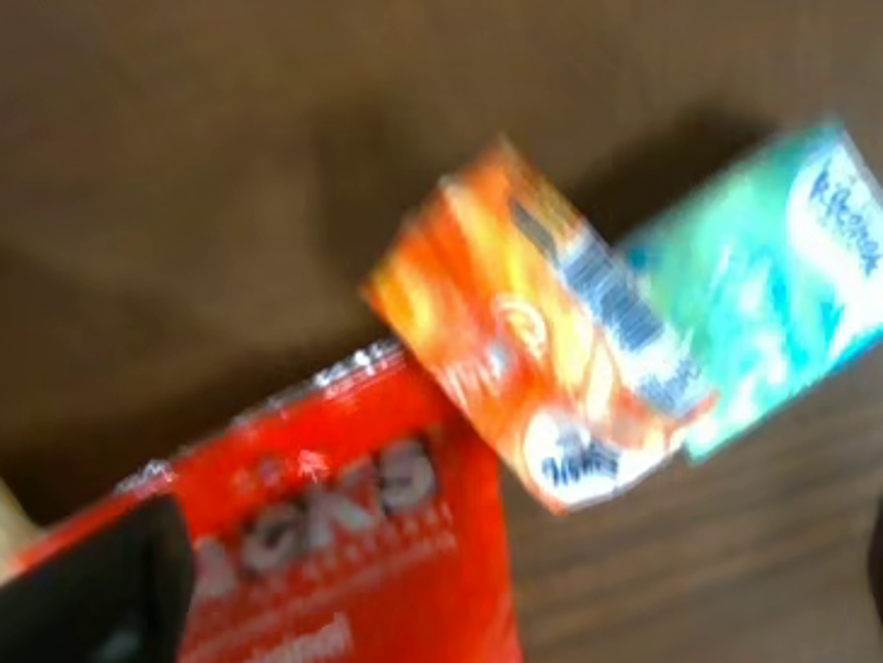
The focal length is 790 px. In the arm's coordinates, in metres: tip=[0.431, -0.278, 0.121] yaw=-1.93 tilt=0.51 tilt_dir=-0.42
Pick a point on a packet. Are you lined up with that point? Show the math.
Packet: at (780, 264)
Where the gripper would land: (519, 422)
Gap right in the picture ≈ 0.063 m
Gap up in the picture ≈ 0.037 m
Picture right, in the arm's axes = (cos(yaw), sin(yaw)) = (cos(-1.93), sin(-1.93)) = (-0.352, -0.936)
Picture up, in the arm's axes = (-sin(yaw), cos(yaw)) = (0.936, -0.352)
Move = gap right × picture right + gap up × picture up = 0.063 × (-0.352, -0.936) + 0.037 × (0.936, -0.352) = (0.012, -0.072) m
Target = tip + move = (0.431, -0.278) + (0.012, -0.072) = (0.443, -0.350) m
Length of the move = √(0.012² + (-0.072)²) = 0.073 m
Lined up (within 0.02 m)? 0.073 ≥ 0.02, so no
